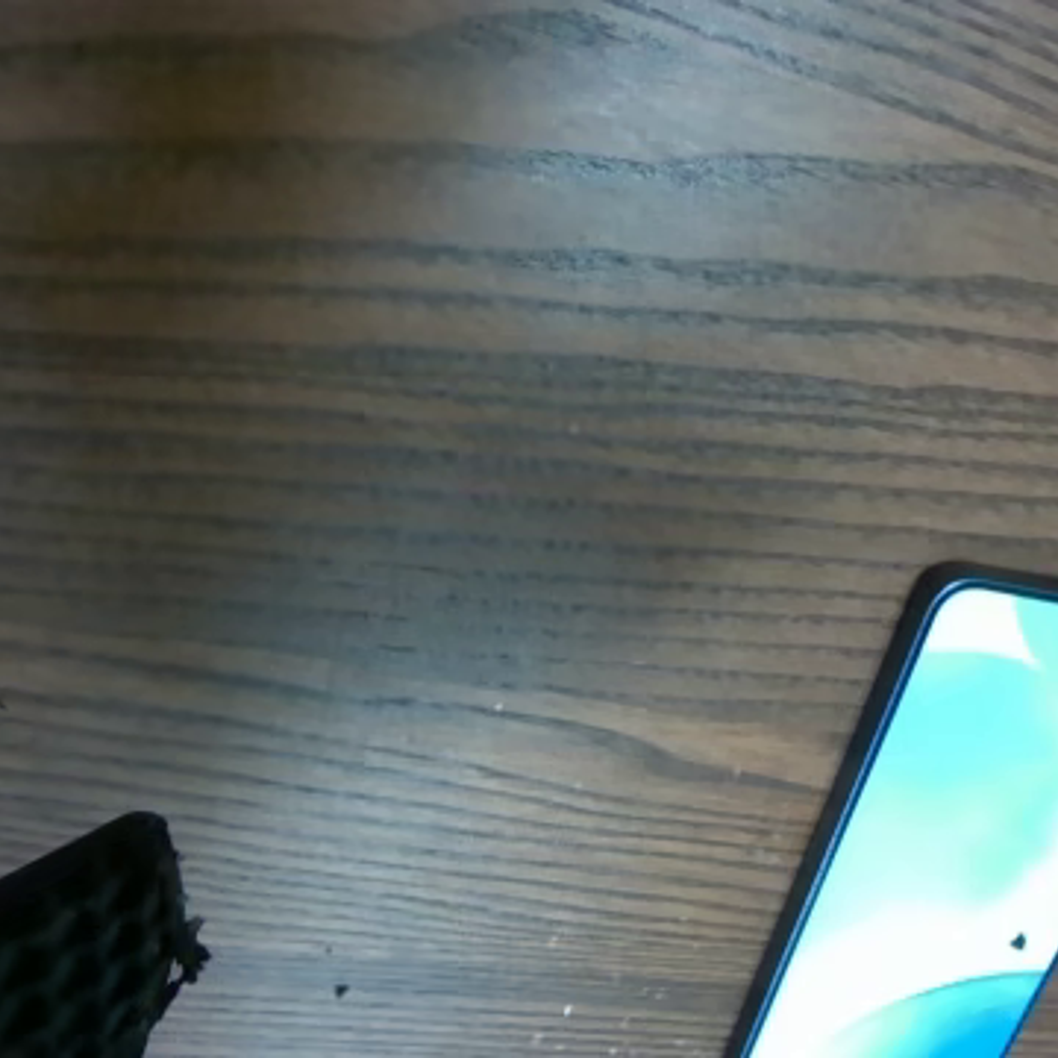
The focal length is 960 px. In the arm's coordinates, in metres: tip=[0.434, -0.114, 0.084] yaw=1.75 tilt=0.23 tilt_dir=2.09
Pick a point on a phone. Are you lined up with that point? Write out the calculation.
Phone: pixel (1047, 674)
Spot straight below the gripper: (540, 536)
Gap right in the image ~ 0.106 m
Gap up in the image ~ -0.037 m
Image right, in the arm's axes = (cos(yaw), sin(yaw)) = (cos(1.75), sin(1.75)) = (-0.178, 0.984)
Image up, in the arm's axes = (-sin(yaw), cos(yaw)) = (-0.984, -0.178)
Move = gap right * image right + gap up * image up = 0.106 * (-0.178, 0.984) + (-0.037) * (-0.984, -0.178) = (0.018, 0.111) m
New position = tip + move = (0.434, -0.114) + (0.018, 0.111) = (0.452, -0.003) m
Length of the move = sqrt(0.018**2 + 0.111**2) = 0.112 m
Lined up (within 0.02 m)? 0.112 >= 0.02, so no
